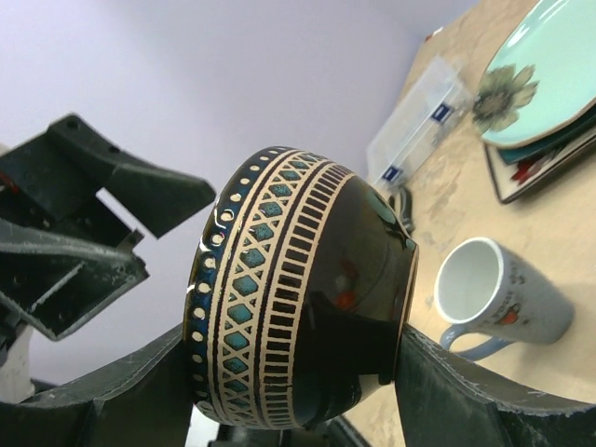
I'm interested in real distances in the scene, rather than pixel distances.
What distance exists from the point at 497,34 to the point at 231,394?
65.2cm

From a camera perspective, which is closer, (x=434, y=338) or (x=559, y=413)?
(x=559, y=413)

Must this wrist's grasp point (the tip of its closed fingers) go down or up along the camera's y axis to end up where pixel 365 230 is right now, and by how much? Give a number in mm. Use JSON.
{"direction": "up", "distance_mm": 36}

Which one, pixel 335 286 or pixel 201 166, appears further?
pixel 201 166

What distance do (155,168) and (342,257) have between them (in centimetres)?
17.4

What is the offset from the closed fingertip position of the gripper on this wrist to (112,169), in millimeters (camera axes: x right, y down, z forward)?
(-118, -72, 114)

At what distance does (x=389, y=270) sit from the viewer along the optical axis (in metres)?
0.125

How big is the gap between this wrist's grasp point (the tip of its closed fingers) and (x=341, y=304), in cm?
3.8

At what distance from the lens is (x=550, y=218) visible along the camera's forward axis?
364 mm

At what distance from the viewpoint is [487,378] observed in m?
0.084

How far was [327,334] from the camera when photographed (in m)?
0.112

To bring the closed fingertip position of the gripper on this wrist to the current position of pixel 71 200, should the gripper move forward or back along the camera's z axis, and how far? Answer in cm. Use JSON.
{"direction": "forward", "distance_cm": 11.6}

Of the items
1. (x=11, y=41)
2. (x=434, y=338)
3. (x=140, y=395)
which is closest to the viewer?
(x=140, y=395)

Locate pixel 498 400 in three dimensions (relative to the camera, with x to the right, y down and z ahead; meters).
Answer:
(0.035, 0.031, 0.068)

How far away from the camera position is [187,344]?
0.109 metres

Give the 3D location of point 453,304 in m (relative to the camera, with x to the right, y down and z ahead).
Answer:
(0.125, 0.066, 0.322)

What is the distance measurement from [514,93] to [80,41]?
0.692 metres

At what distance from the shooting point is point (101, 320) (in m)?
0.705

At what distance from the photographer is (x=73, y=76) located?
0.699m

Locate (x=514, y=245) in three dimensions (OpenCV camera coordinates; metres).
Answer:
(0.211, 0.021, 0.389)

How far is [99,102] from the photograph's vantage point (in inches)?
27.91

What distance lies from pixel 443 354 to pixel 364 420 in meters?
0.442

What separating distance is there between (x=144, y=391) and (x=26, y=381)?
452 millimetres

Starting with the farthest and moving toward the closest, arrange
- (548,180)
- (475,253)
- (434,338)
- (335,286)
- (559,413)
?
(434,338)
(548,180)
(475,253)
(335,286)
(559,413)

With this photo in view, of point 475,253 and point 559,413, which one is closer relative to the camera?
point 559,413

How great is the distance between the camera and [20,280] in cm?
21.0

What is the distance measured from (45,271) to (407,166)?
0.530 metres
